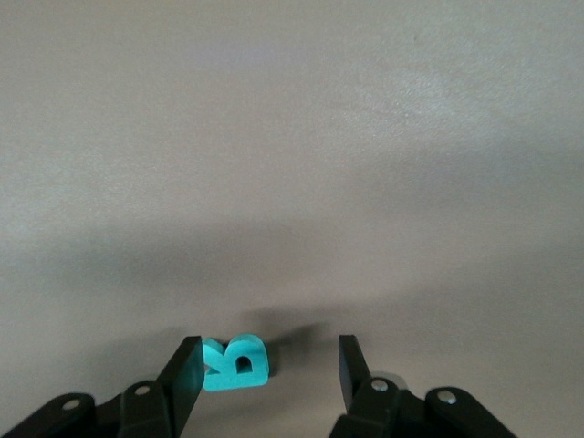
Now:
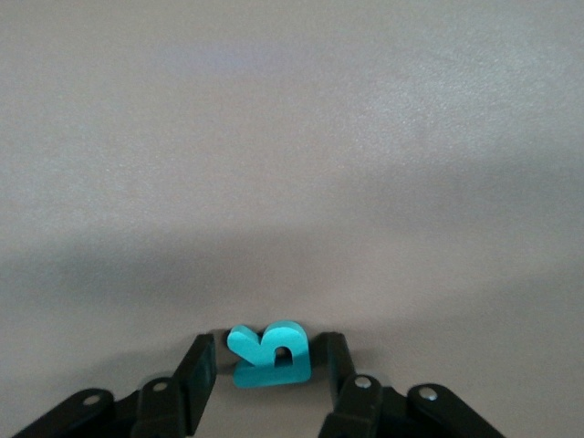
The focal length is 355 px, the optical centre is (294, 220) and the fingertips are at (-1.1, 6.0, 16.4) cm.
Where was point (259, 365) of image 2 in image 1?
[224, 372]
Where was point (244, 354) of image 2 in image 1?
[210, 363]
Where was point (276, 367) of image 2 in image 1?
[238, 373]
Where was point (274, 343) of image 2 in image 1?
[235, 354]
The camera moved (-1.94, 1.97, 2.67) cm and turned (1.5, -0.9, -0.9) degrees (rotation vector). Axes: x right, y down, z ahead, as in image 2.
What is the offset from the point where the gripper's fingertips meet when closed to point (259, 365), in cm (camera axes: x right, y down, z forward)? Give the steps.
In image 1: (224, 372)
Lens distortion: small
Without the rotation = (224, 372) rotated by (-1.5, 0.9, 0.9) degrees = (227, 382)
Disparity in x = 227 − 259 = -32 px
Pixels from centre = 227 − 294 = -67 px
Depth = (focal length × move right − pixels from centre × move ahead) / disparity = (355 × (-1.94) − (-67) × 2.67) / (-32) = (-688.7 − (-178.89)) / (-32) = -509.81 / (-32) = 15.9 cm
Right of the camera = (x − centre x) × depth / focal length = (259 − 294) × 15.9 / 355 = -1.6 cm
Down from the camera = (y − centre y) × depth / focal length = (365 − 220) × 15.9 / 355 = 6.5 cm
Offset = (right, down, depth) − fingertips = (-1.6, 6.5, 15.9) − (-1.1, 6.0, 16.4) = (-0.5, 0.5, -0.5) cm
Between the fingers? yes
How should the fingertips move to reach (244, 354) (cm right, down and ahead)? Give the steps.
In image 1: (210, 363)
Lens distortion: small
Without the rotation = (210, 363) rotated by (-1.5, 0.9, 0.9) degrees = (213, 372)
Disparity in x = 213 − 244 = -31 px
Pixels from centre = 213 − 294 = -81 px
Depth = (focal length × move right − pixels from centre × move ahead) / disparity = (355 × (-1.94) − (-81) × 2.67) / (-31) = (-688.7 − (-216.27)) / (-31) = -472.43 / (-31) = 15.2 cm
Right of the camera = (x − centre x) × depth / focal length = (244 − 294) × 15.2 / 355 = -2.1 cm
Down from the camera = (y − centre y) × depth / focal length = (354 − 220) × 15.2 / 355 = 5.7 cm
Offset = (right, down, depth) − fingertips = (-2.1, 5.7, 15.2) − (-1.1, 6.0, 16.4) = (-1.0, -0.3, -1.2) cm
Between the fingers? yes
